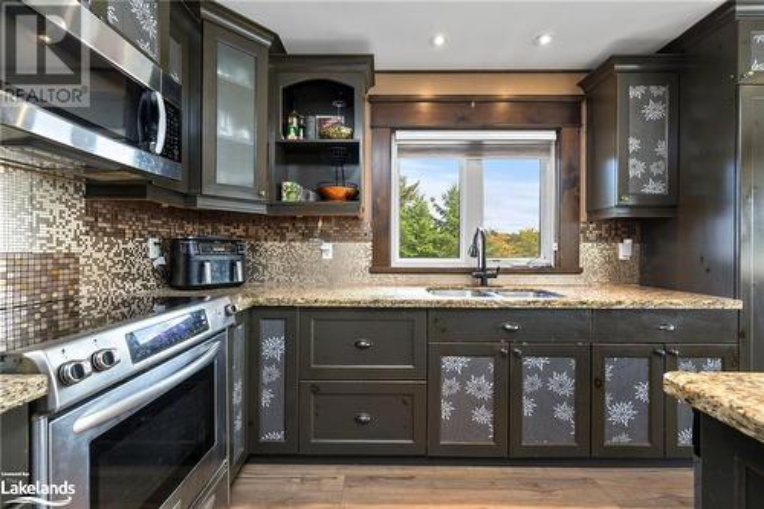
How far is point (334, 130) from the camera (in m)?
2.445
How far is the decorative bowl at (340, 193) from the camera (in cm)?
249.2
